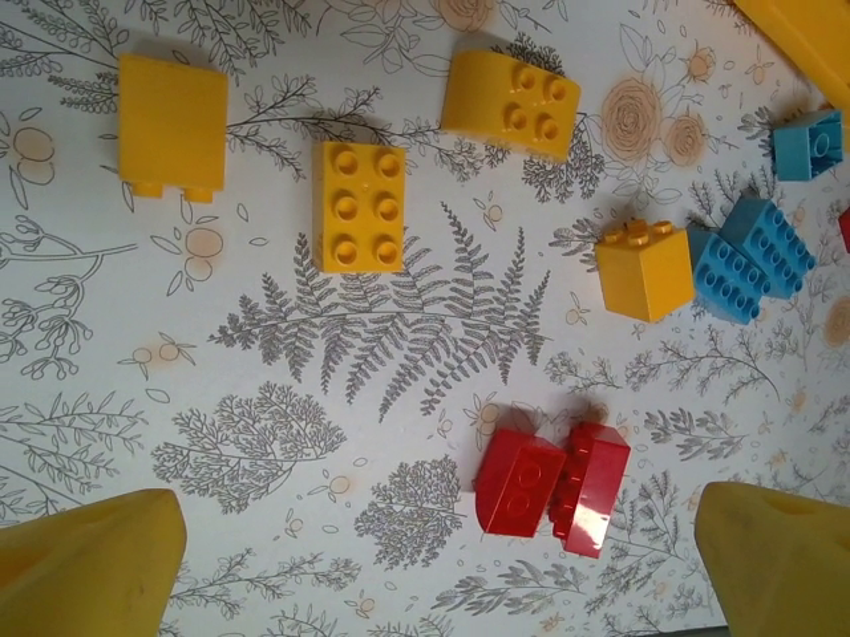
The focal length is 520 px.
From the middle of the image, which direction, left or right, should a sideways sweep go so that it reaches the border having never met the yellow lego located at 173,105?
Right
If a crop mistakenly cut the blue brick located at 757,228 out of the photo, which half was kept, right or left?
Left
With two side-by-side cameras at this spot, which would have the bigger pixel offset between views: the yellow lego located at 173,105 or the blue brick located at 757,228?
The yellow lego
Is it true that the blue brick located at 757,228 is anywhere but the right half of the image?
No
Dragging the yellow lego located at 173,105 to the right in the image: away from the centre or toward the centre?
Toward the centre
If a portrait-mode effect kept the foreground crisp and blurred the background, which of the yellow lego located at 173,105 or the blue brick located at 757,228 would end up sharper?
The yellow lego
